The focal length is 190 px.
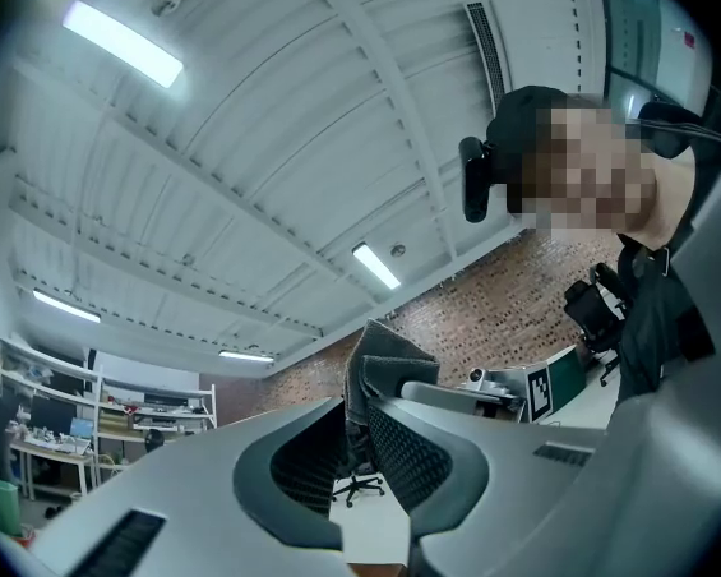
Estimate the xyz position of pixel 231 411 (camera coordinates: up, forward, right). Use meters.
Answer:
(-3.123, 3.862, -3.351)

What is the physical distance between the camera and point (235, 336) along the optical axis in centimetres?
379.9

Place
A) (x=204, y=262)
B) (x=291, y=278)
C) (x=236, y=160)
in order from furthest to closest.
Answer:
(x=291, y=278) > (x=204, y=262) > (x=236, y=160)

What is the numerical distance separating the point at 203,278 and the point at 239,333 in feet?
5.644

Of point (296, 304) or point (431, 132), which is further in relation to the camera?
point (296, 304)

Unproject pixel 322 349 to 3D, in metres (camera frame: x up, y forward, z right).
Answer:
(-1.498, 4.572, -0.954)

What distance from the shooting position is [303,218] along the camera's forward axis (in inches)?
97.55

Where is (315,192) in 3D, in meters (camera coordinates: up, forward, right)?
(1.206, 2.256, -0.554)

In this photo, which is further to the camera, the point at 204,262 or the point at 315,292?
the point at 315,292

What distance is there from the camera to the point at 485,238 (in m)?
3.873

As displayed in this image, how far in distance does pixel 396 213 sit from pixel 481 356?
2.804 m

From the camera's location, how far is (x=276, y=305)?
3553mm

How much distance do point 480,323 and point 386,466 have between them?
3.852 metres

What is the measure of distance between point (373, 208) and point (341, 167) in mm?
765

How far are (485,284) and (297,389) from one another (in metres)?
4.908

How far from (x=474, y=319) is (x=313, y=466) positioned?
390.6 cm

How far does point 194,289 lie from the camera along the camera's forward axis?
2.573 meters

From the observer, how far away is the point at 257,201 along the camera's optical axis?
2074 mm

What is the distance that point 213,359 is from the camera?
12.709ft

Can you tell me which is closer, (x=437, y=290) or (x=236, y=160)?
(x=236, y=160)

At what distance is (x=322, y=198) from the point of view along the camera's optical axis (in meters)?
2.354

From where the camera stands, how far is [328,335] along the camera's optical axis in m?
4.670

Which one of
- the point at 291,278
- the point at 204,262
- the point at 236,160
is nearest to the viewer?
the point at 236,160
